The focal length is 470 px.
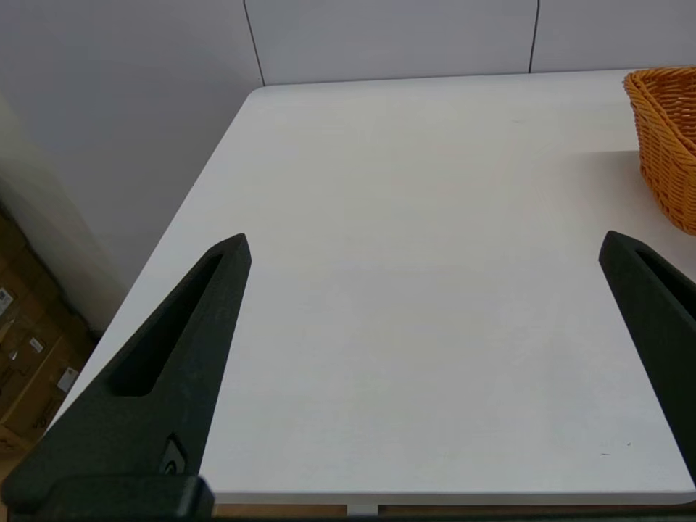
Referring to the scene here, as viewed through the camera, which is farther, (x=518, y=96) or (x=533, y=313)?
(x=518, y=96)

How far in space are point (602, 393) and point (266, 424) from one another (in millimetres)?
220

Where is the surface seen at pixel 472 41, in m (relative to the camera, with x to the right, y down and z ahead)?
(0.174, -0.307, 0.641)

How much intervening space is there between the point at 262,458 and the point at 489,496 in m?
0.137

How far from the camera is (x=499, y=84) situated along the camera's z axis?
0.645m

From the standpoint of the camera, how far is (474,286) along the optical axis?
0.373m

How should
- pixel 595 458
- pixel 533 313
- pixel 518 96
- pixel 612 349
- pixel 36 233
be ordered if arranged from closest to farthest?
pixel 595 458
pixel 612 349
pixel 533 313
pixel 518 96
pixel 36 233

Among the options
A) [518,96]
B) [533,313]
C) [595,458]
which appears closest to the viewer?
[595,458]

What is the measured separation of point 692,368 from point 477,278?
0.992 feet

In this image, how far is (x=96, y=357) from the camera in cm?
35.5

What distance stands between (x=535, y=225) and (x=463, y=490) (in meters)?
0.252

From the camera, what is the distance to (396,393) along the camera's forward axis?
12.22 inches

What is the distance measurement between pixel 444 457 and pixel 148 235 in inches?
31.02

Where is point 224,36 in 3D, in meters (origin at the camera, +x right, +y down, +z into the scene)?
(-0.166, -0.306, 0.660)

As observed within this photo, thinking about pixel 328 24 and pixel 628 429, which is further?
pixel 328 24

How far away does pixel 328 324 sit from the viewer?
0.361 meters

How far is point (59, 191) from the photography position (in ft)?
2.873

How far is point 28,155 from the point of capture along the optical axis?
32.70 inches

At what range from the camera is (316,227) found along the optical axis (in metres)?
0.449

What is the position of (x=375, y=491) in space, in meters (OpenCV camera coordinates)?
(0.016, 0.133, 0.267)

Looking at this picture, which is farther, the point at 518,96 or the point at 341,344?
the point at 518,96

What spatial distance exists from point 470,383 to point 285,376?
0.421 feet

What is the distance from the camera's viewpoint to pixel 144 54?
68.6 centimetres
